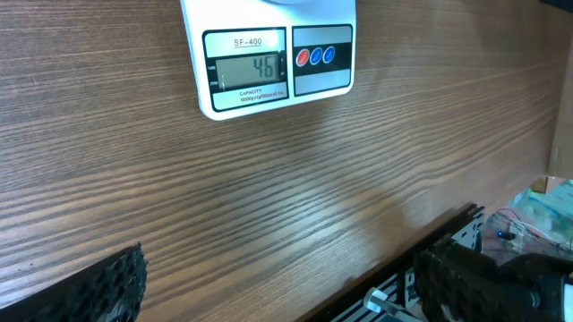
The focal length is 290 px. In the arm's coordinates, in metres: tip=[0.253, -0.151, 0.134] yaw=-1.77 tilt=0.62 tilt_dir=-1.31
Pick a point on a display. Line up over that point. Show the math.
Display: at (253, 70)
Spot straight below the gripper: (179, 173)
Gap right in the image ≈ 0.054 m
Gap up in the image ≈ 0.076 m
Image right, in the arm's axes = (cos(yaw), sin(yaw)) = (cos(-1.77), sin(-1.77)) = (-0.198, -0.980)
Image up, in the arm's axes = (-sin(yaw), cos(yaw)) = (0.980, -0.198)
Move = gap right * image right + gap up * image up = 0.054 * (-0.198, -0.980) + 0.076 * (0.980, -0.198) = (0.064, -0.068) m
Target = tip + move = (0.253, -0.151) + (0.064, -0.068) = (0.317, -0.219) m
Distance to move = sqrt(0.064^2 + (-0.068)^2) = 0.093 m
Lined up before moving (within 0.02 m)? 0.093 >= 0.02, so no
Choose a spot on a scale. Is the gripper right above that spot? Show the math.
Scale: at (273, 47)
Spot straight below the gripper: (179, 173)
Gap right in the image ≈ 0.070 m
Gap up in the image ≈ 0.094 m
Image right, in the arm's axes = (cos(yaw), sin(yaw)) = (cos(-1.77), sin(-1.77)) = (-0.198, -0.980)
Image up, in the arm's axes = (-sin(yaw), cos(yaw)) = (0.980, -0.198)
Move = gap right * image right + gap up * image up = 0.070 * (-0.198, -0.980) + 0.094 * (0.980, -0.198) = (0.078, -0.087) m
Target = tip + move = (0.253, -0.151) + (0.078, -0.087) = (0.331, -0.238) m
Distance to move = sqrt(0.078^2 + (-0.087)^2) = 0.117 m
Lined up (within 0.02 m)? 0.117 >= 0.02, so no
